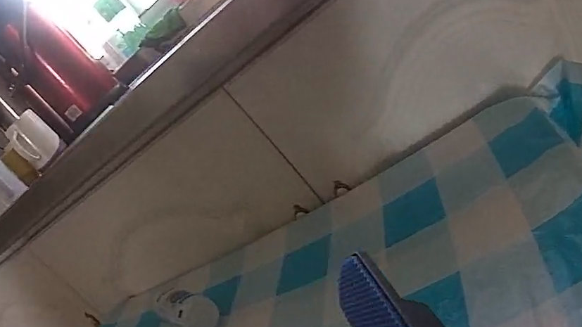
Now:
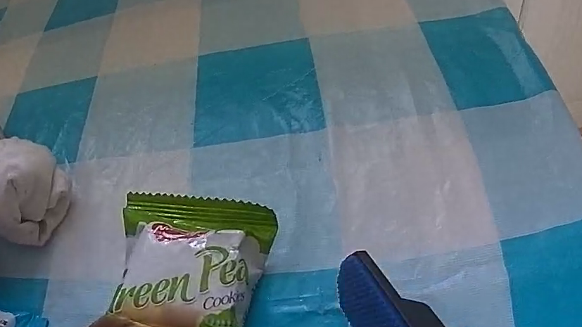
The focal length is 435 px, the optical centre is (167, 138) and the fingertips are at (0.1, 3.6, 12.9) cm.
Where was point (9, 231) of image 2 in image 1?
out of view
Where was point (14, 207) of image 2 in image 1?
out of view
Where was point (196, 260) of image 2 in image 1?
out of view
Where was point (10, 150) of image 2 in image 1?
out of view
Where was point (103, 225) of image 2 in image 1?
out of view
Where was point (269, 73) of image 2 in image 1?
[435, 305]
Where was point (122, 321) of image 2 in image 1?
out of view
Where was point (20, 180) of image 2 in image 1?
out of view
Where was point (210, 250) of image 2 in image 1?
out of view
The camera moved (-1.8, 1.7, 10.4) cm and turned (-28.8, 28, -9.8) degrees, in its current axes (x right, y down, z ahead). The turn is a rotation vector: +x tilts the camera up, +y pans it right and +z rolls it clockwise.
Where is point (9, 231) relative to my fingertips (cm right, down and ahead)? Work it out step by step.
Same point in image 1: out of view, so can't triangulate
Estimated depth: about 16.6 cm
Right of the camera: about -6.4 cm
Down from the camera: about 3.8 cm
From the fingertips = (right, down, depth) - fingertips = (-6.4, 3.8, 16.6) - (0.1, 3.6, 12.9) = (-6.5, 0.2, 3.7) cm
Would the fingertips close on that exact spot? no
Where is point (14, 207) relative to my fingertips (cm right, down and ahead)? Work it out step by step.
Same point in image 1: out of view, so can't triangulate
Estimated depth: about 16.1 cm
Right of the camera: about -6.0 cm
Down from the camera: about 2.7 cm
From the fingertips = (right, down, depth) - fingertips = (-6.0, 2.7, 16.1) - (0.1, 3.6, 12.9) = (-6.1, -0.9, 3.2) cm
Would the fingertips close on that exact spot? no
